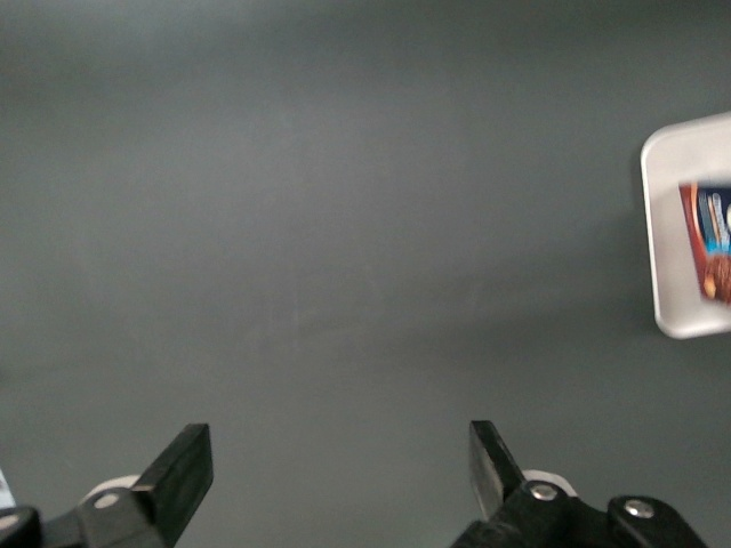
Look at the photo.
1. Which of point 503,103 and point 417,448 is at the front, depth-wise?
Point 503,103
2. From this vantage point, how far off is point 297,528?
Approx. 594 millimeters
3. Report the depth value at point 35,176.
Approx. 503 millimeters
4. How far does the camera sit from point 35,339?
Approx. 546 millimeters
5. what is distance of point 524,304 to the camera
Approx. 515 millimeters
